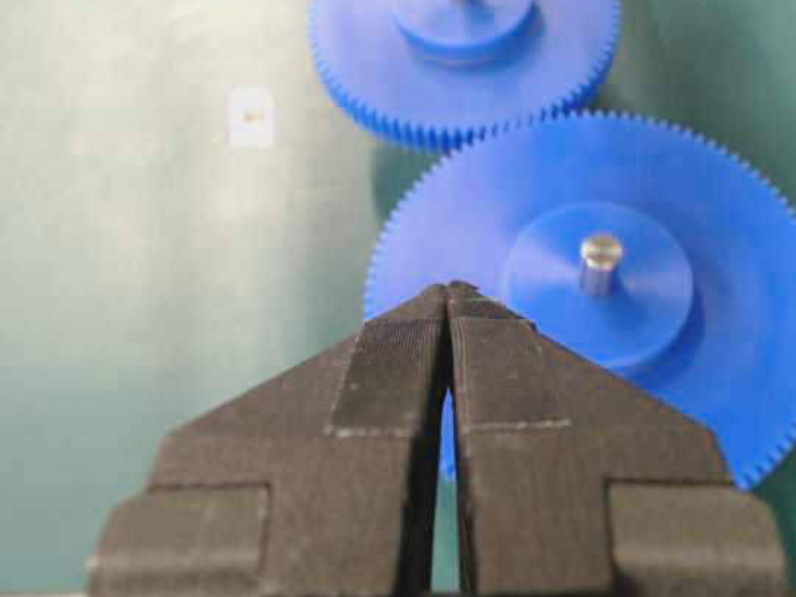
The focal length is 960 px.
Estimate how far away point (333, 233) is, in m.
0.39
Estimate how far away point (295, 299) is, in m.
0.38
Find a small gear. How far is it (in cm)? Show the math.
Pixel: (459, 30)
Edges: (309, 35), (618, 35)
Size in pixels = 618 - 309 = 309 px
True size ≈ 12.1 cm
Distance from the camera = focal length · true size / size in pixels = 960 · 12.1 / 309 = 37.6 cm
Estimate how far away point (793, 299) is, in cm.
31.1
